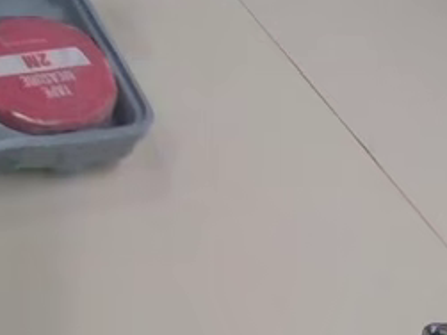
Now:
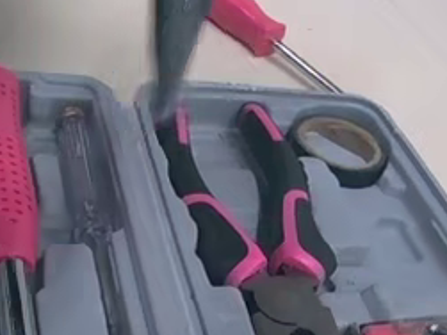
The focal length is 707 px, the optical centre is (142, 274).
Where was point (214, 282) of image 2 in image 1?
out of view
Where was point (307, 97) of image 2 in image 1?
out of view
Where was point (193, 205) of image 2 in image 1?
out of view
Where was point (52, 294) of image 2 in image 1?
out of view
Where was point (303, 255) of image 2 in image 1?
out of view
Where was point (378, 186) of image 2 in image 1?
out of view
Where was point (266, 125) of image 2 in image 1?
out of view
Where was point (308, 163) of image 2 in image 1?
out of view
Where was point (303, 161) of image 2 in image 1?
out of view
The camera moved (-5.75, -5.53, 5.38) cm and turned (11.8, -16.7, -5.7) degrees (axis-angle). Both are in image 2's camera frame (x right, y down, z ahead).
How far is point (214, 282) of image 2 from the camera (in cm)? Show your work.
Match in image 1: out of view, so can't triangulate
Depth by eye ≈ 23.5 cm
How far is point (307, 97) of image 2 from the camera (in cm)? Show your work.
Match in image 1: out of view, so can't triangulate
Depth by eye ≈ 31.5 cm
